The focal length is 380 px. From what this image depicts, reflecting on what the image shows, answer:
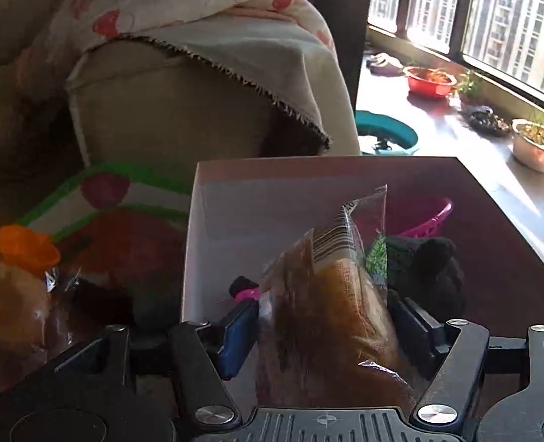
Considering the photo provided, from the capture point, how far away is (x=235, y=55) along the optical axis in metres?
0.28

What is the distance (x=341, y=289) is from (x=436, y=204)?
0.19 meters

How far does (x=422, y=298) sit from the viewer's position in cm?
16.3

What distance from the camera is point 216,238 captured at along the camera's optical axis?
26.8cm

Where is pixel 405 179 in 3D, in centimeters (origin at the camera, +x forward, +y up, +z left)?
(26.3, 3.0, -9.7)

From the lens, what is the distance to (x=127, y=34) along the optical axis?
311mm

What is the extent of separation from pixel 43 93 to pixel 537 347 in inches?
19.19

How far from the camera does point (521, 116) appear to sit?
1.72 m

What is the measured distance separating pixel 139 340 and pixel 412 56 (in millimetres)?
2907

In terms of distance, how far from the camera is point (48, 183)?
468mm

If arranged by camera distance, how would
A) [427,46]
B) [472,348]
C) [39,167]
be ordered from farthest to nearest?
[427,46]
[39,167]
[472,348]

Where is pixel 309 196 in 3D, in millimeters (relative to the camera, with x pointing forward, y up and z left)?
(261, 17, -26)

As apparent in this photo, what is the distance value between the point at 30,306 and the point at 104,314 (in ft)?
0.16

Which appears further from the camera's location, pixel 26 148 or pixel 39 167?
pixel 39 167

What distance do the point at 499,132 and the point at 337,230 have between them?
198.5cm

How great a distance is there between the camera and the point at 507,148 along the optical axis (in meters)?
1.59

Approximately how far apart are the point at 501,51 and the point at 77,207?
8.213 ft

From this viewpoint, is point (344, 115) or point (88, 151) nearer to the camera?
point (88, 151)

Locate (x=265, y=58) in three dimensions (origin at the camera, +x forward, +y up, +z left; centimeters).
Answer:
(28.5, 13.0, 0.8)

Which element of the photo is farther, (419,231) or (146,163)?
(146,163)

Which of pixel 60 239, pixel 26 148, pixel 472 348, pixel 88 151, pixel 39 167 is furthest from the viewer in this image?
pixel 39 167

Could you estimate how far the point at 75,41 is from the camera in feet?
1.03

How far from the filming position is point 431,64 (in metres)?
2.32
